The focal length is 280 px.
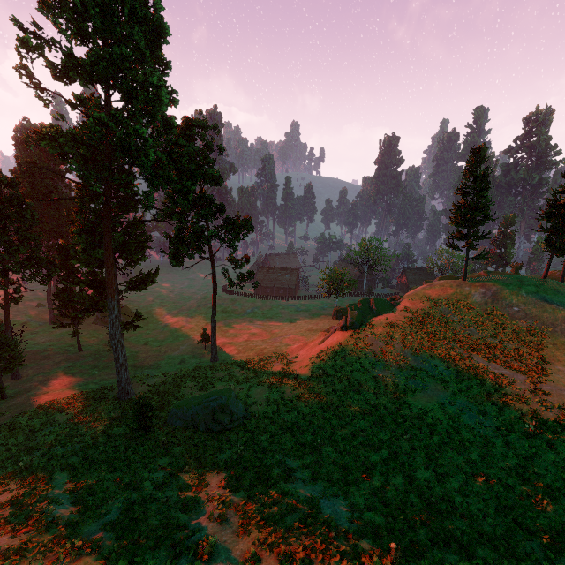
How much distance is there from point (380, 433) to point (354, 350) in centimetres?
994

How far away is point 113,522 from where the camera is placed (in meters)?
12.7

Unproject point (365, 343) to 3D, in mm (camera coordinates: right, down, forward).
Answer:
(8495, 6248, 28766)

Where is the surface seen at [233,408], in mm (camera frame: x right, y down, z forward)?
(-4054, 10409, 23375)

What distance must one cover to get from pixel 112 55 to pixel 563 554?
36871 millimetres

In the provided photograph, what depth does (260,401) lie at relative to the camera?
2619cm

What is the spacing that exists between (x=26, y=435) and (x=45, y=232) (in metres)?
41.5

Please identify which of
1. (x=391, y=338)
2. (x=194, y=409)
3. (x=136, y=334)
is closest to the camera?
(x=194, y=409)

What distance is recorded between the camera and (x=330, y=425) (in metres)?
21.0

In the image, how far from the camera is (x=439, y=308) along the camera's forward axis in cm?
3353

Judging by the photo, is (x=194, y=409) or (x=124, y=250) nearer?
(x=194, y=409)

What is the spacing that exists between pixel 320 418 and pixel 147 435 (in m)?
13.2

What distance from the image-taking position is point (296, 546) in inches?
440

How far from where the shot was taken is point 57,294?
4034cm

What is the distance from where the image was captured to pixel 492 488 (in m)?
13.8

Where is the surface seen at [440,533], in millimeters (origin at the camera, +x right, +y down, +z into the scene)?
(6709, 10634, 11961)

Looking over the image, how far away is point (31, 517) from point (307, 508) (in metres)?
13.2

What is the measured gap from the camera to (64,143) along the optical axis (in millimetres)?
24500

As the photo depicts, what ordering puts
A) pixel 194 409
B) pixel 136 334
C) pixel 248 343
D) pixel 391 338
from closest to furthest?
1. pixel 194 409
2. pixel 391 338
3. pixel 248 343
4. pixel 136 334

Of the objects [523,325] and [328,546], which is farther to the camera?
[523,325]

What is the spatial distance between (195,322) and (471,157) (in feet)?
172

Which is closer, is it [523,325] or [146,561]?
[146,561]

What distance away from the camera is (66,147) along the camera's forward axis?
24.5 metres
